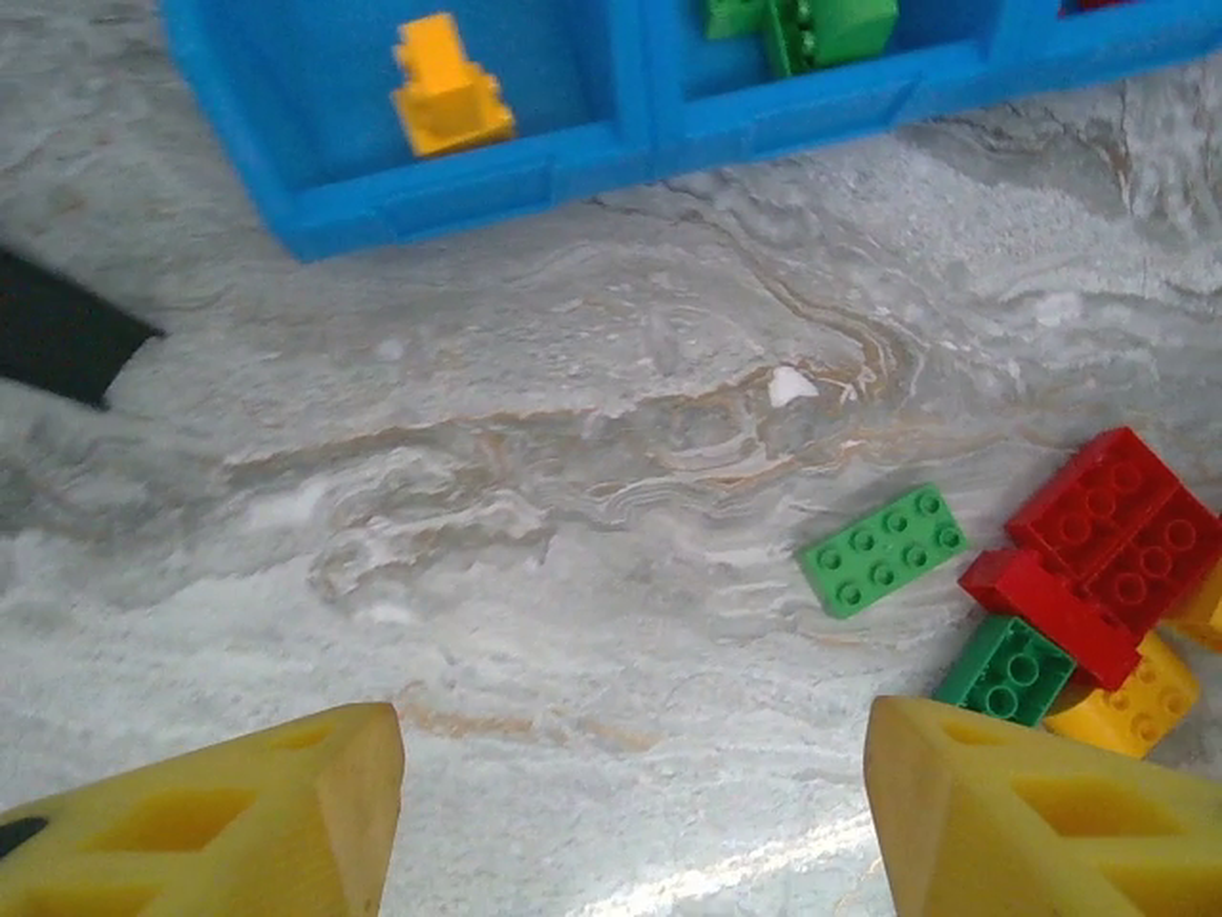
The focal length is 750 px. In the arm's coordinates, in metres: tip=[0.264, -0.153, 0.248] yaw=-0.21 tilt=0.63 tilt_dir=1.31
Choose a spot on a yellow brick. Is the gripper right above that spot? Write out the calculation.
Yellow brick: at (1127, 721)
Where the gripper would land: (610, 643)
Error right in the image ≈ 0.210 m
Error up in the image ≈ -0.032 m
Image right, in the arm's axes = (cos(yaw), sin(yaw)) = (cos(-0.21), sin(-0.21)) = (0.978, -0.208)
Image up, in the arm's axes = (-sin(yaw), cos(yaw)) = (0.208, 0.978)
Move = error right * image right + error up * image up = 0.210 * (0.978, -0.208) + (-0.032) * (0.208, 0.978) = (0.199, -0.075) m
New position = tip + move = (0.264, -0.153) + (0.199, -0.075) = (0.463, -0.228) m
Length of the move = sqrt(0.199^2 + (-0.075)^2) = 0.213 m
Lined up (within 0.02 m)? 0.213 >= 0.02, so no
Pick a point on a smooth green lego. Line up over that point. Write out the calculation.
Smooth green lego: at (888, 549)
Where the gripper would land: (610, 643)
Error right in the image ≈ 0.114 m
Error up in the image ≈ 0.039 m
Image right, in the arm's axes = (cos(yaw), sin(yaw)) = (cos(-0.21), sin(-0.21)) = (0.978, -0.208)
Image up, in the arm's axes = (-sin(yaw), cos(yaw)) = (0.208, 0.978)
Move = error right * image right + error up * image up = 0.114 * (0.978, -0.208) + 0.039 * (0.208, 0.978) = (0.120, 0.014) m
New position = tip + move = (0.264, -0.153) + (0.120, 0.014) = (0.384, -0.139) m
Length of the move = sqrt(0.120^2 + 0.014^2) = 0.121 m
Lined up before the move (within 0.02 m)? 0.121 >= 0.02, so no
